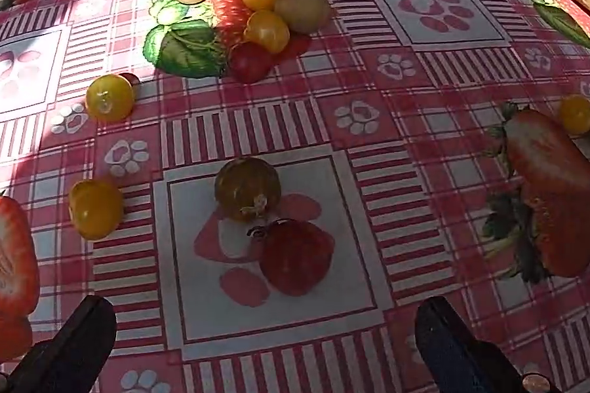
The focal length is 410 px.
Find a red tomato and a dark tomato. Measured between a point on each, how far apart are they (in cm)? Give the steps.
Red tomato: at (297, 256), depth ≈ 12.0 cm
Dark tomato: at (248, 189), depth ≈ 13.0 cm
Offset in the image plane ≈ 2.5 cm
Depth offset = 13.0 - 12.0 = 1.0 cm
Distance = √(offset in the image plane² + depth offset²) = √(2.5² + 1.0²) = 2.7 cm
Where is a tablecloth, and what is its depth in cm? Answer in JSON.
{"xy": [431, 140], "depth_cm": 15.9}
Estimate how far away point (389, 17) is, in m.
0.201
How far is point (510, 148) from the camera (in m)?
0.157
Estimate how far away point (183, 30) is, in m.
0.197
